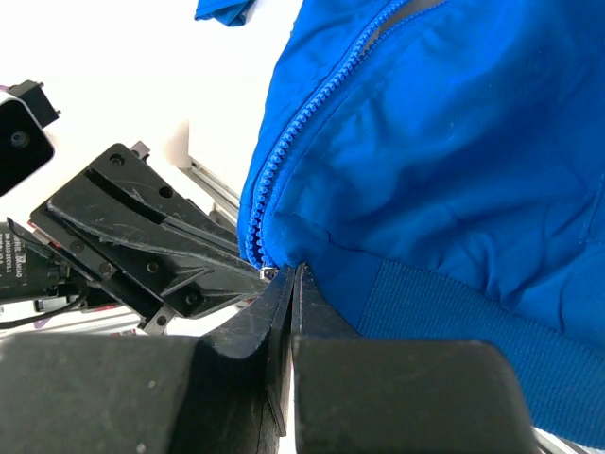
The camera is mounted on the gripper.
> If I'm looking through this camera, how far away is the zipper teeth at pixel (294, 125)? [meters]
0.152
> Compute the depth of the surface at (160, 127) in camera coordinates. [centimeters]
65.3
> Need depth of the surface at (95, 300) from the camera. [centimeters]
29.9
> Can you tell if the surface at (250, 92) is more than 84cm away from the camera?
No
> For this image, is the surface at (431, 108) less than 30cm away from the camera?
Yes
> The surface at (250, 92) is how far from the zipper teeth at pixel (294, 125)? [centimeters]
33.8
